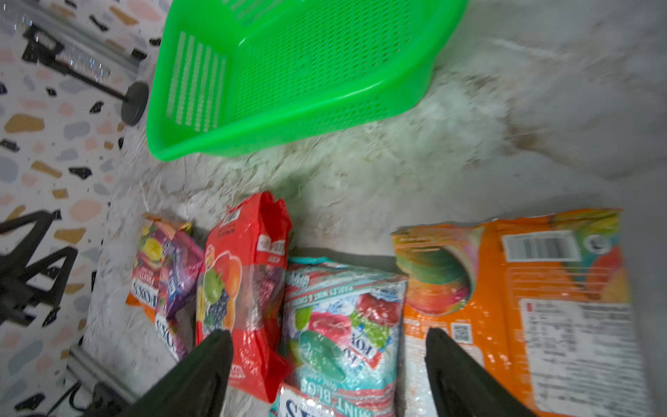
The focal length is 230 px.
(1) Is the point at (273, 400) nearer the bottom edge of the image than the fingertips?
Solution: Yes
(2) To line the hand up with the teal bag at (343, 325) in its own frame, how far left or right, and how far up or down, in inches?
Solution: Right 0.4 in and down 3.2 in
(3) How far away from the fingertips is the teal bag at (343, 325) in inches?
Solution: Approx. 4.3 in
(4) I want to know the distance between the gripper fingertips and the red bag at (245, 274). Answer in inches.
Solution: Approx. 5.5 in
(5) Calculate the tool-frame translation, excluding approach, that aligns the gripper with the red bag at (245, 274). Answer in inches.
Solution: Left 3.0 in and down 2.3 in
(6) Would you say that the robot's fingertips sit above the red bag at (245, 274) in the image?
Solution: No
